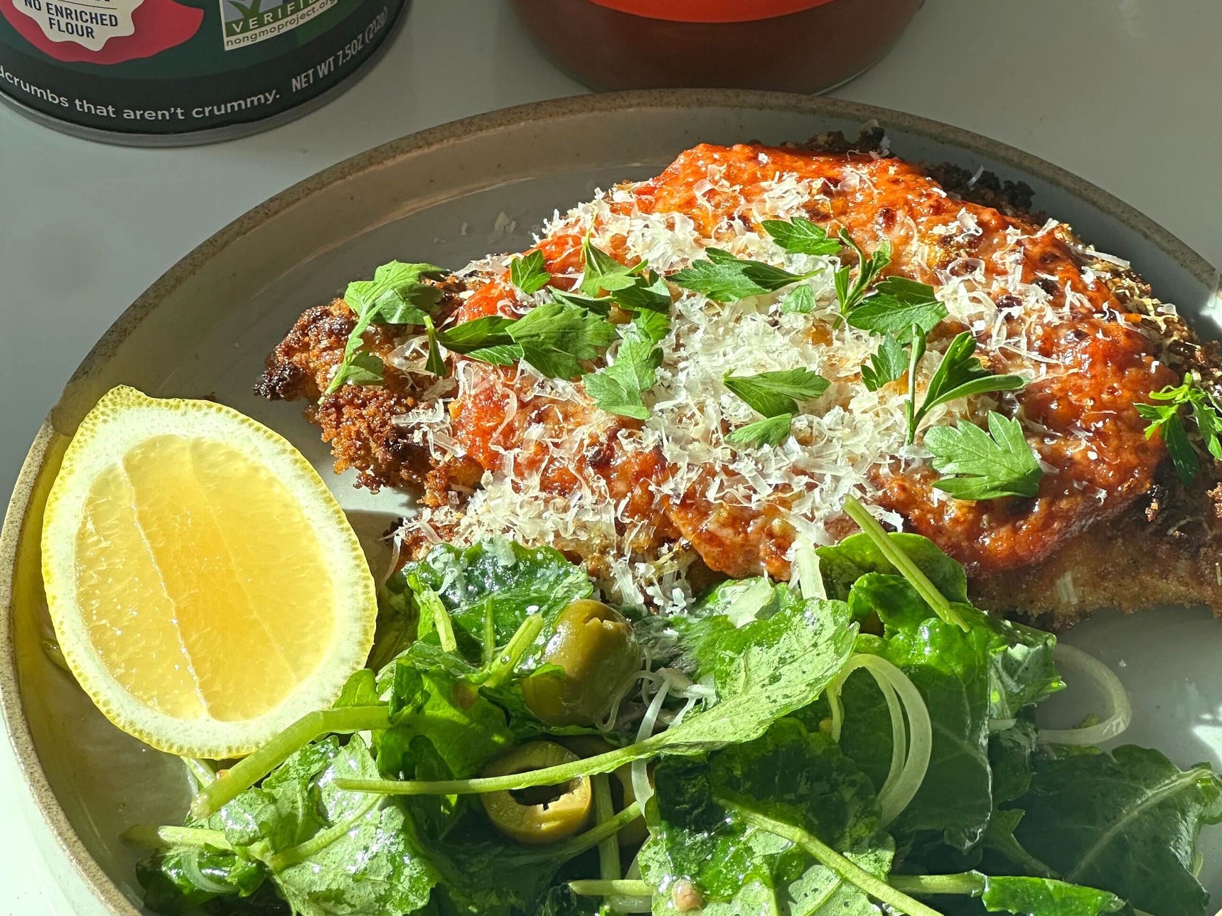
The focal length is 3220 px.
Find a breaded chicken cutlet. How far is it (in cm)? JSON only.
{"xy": [840, 401], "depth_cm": 58.4}
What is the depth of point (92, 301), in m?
0.670
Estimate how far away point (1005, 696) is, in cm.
54.9
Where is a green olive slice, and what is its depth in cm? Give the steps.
Pixel: (581, 666)
Edge pixels: (549, 725), (614, 610)
Apparent size = √((614 - 549)² + (725 - 610)²) = 132 px
True size ≈ 2.2 cm
Depth = focal length · true size / apparent size = 3220 · 2.2 / 132 = 53.7 cm
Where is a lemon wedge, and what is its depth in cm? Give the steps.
Pixel: (200, 575)
Edge pixels: (104, 396), (283, 725)
Apparent size = √((283 - 104)² + (725 - 396)²) = 375 px
True size ≈ 6.6 cm
Depth = focal length · true size / apparent size = 3220 · 6.6 / 375 = 56.7 cm
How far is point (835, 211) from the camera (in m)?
0.612
